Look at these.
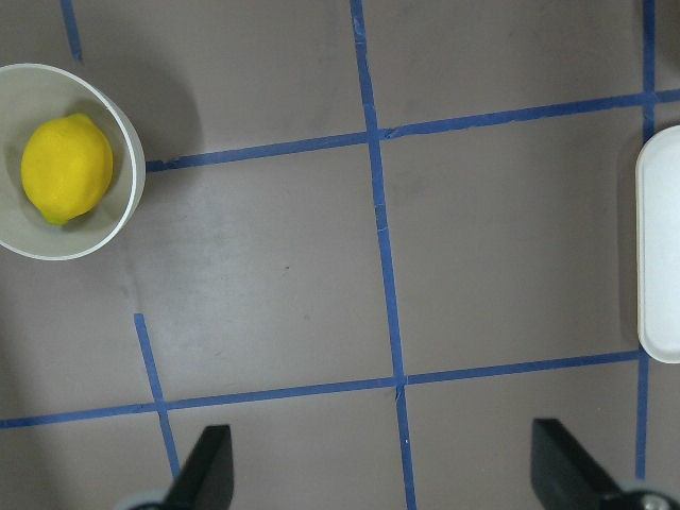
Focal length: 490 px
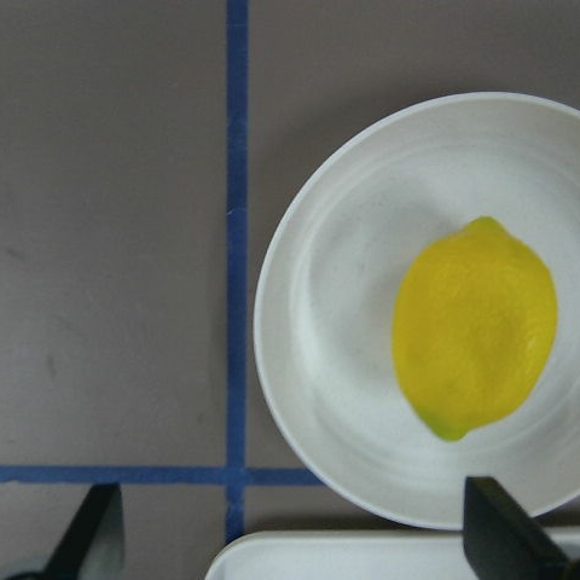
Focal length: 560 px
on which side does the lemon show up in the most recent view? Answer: right
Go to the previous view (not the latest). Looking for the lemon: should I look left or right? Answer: left
